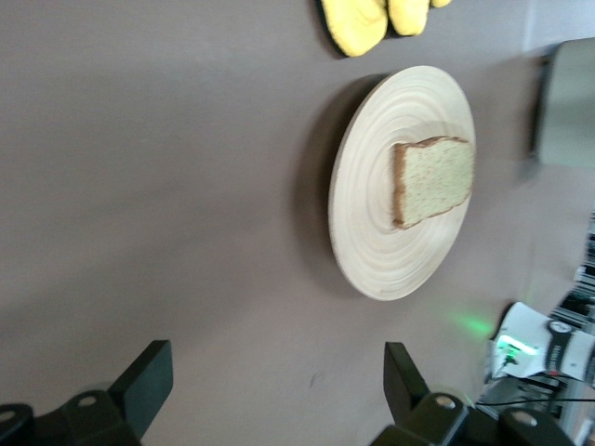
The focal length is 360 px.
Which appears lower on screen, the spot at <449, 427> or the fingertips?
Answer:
In the photo, the spot at <449, 427> appears lower than the fingertips.
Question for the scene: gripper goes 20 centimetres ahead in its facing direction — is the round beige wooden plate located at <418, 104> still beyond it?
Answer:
Yep
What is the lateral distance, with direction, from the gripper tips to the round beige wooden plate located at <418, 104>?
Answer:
Lining my fingers up with the round beige wooden plate located at <418, 104> takes a sideways move of 16.0 centimetres right.
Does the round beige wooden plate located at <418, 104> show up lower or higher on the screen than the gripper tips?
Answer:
In the image, the round beige wooden plate located at <418, 104> appears higher than the gripper tips.
